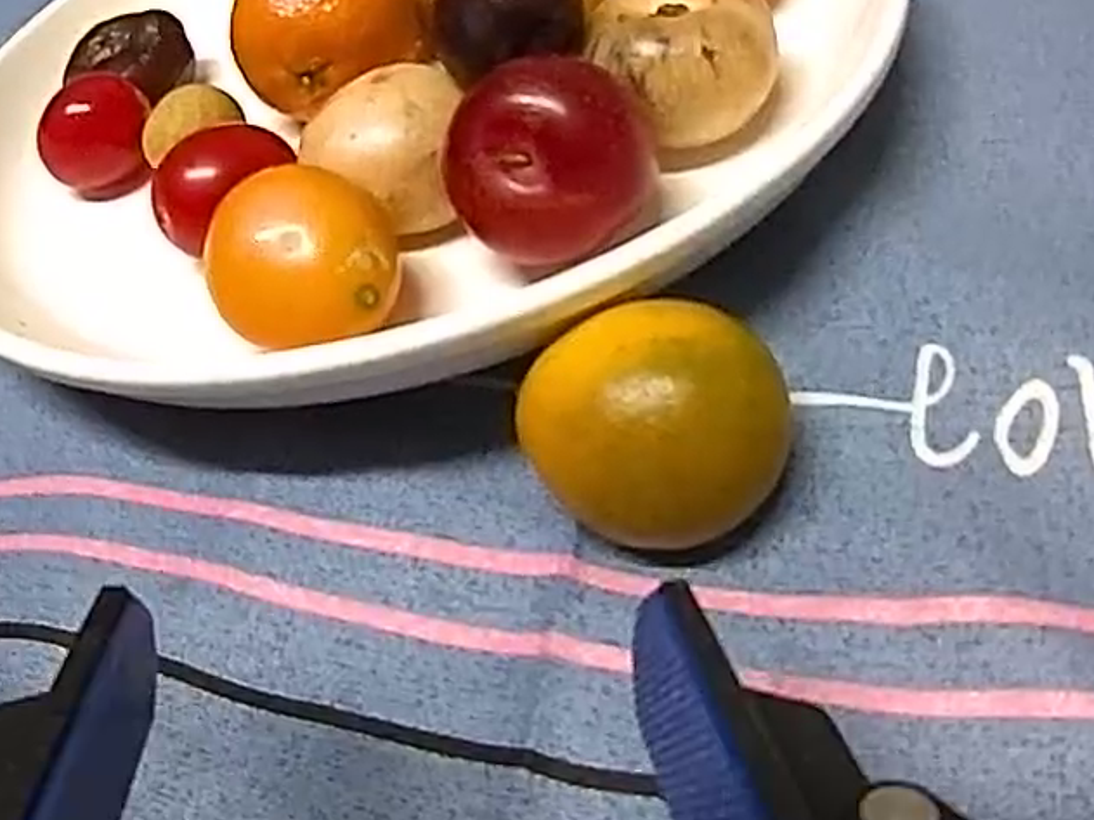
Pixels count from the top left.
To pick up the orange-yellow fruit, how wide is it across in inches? 1.5 inches or so.
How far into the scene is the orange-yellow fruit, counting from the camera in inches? Its depth is about 5.8 inches.
